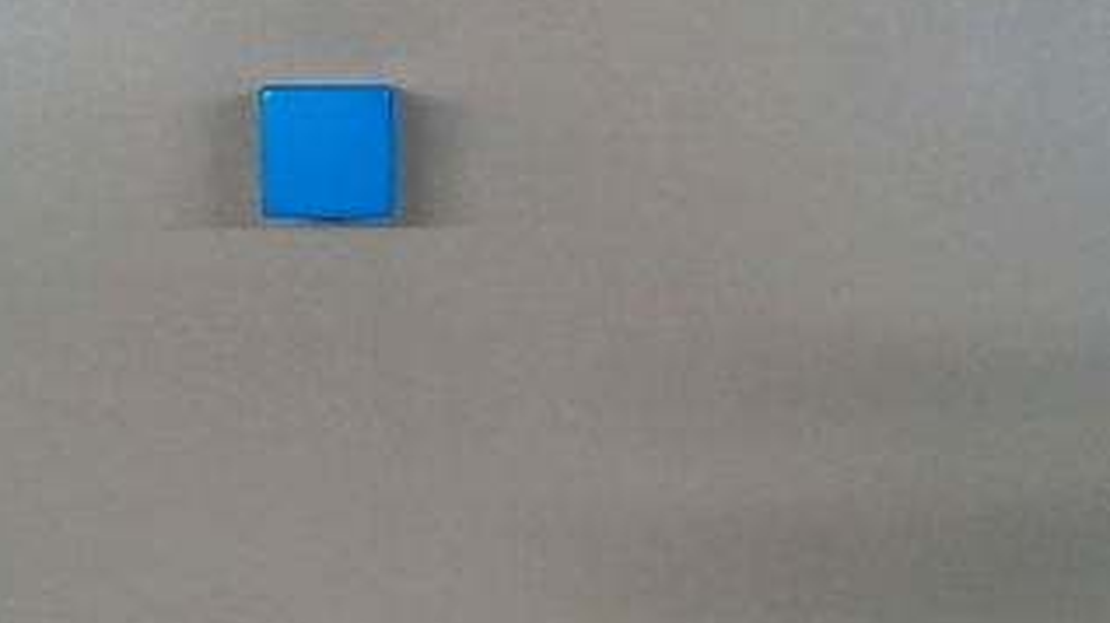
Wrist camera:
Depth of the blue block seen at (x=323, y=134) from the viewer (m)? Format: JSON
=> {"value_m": 0.509}
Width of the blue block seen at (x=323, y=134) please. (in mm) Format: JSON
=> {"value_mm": 50}
